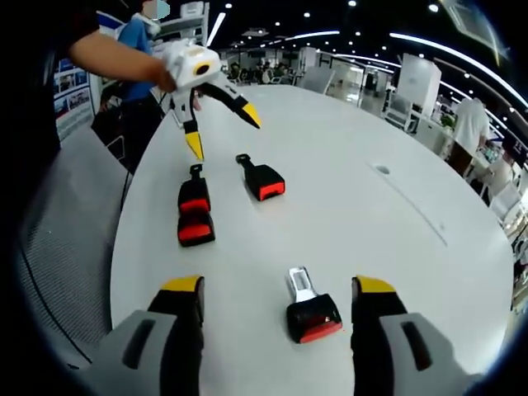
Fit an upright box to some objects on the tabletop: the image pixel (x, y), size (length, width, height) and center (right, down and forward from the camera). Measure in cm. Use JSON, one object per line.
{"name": "black seat belt buckle", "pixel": [313, 316], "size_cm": [8.7, 4.8, 2.8], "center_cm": [3.9, 10.8, 15.3]}
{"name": "black seat belt buckle", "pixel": [195, 228], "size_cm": [4.8, 4.7, 3.0], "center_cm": [-9.1, 4.0, 22.5]}

